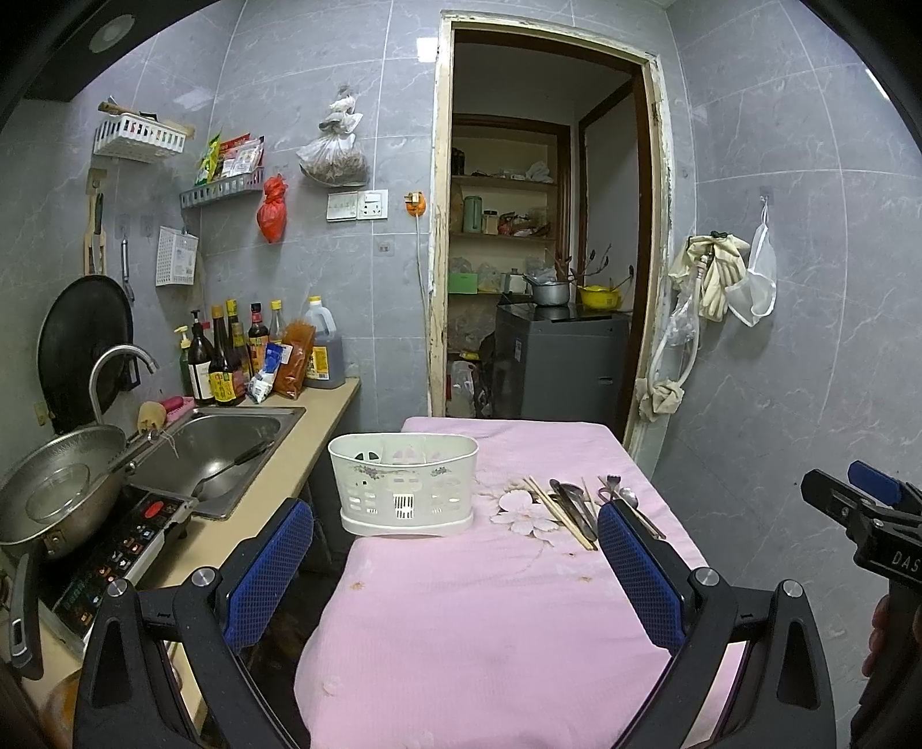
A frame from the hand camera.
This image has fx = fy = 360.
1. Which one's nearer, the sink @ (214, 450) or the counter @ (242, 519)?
The counter.
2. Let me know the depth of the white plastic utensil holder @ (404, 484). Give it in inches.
Approximately 16 inches.
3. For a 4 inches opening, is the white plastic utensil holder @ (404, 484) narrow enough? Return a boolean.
False
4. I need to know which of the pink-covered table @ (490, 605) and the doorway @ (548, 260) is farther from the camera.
The doorway.
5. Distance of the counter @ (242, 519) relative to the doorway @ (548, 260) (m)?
Approximately 2.24 metres.
